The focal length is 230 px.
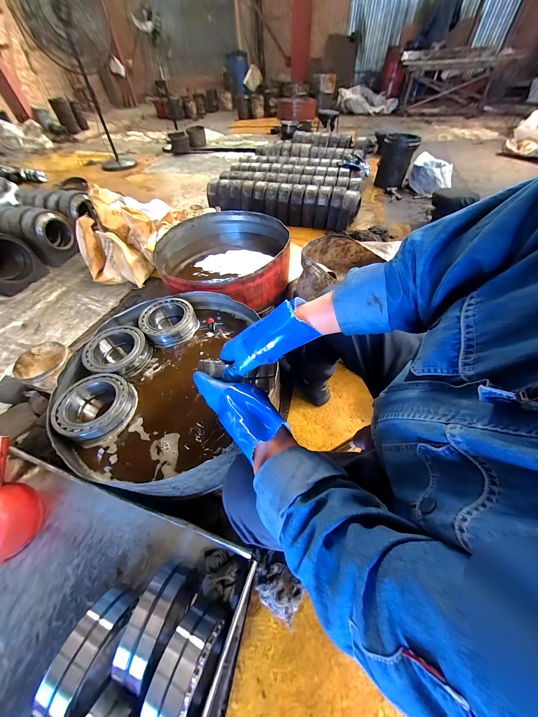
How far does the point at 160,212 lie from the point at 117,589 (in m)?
1.685

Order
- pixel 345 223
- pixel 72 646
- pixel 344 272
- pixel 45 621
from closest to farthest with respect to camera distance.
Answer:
pixel 72 646 < pixel 45 621 < pixel 344 272 < pixel 345 223

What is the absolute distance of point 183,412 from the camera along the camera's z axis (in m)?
0.586

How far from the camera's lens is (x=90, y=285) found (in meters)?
1.439

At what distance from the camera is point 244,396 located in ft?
1.228

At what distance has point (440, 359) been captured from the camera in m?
0.238

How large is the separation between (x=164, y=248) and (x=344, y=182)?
140.7 cm

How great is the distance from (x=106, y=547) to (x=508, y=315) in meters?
0.875

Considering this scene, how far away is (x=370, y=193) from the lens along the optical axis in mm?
1933

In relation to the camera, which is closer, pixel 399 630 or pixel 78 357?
pixel 399 630

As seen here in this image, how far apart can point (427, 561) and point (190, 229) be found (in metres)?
1.324

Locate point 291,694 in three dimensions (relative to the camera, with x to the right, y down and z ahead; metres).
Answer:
(0.049, 0.747, 0.518)

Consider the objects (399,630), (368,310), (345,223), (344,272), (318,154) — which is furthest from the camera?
(318,154)

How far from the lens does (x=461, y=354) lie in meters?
0.228

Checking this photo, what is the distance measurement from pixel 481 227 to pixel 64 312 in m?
1.709

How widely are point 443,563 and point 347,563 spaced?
7.2 cm

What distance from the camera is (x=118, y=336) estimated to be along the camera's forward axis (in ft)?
2.286

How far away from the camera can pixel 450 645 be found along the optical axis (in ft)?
0.421

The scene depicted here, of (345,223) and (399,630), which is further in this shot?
(345,223)

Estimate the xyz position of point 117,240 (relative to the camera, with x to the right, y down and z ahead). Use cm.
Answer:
(-84.4, -66.1, 129.7)

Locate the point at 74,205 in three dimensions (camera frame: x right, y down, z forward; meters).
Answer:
(-1.275, -1.000, 1.524)

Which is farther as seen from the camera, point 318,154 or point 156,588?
point 318,154

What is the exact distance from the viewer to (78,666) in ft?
1.248
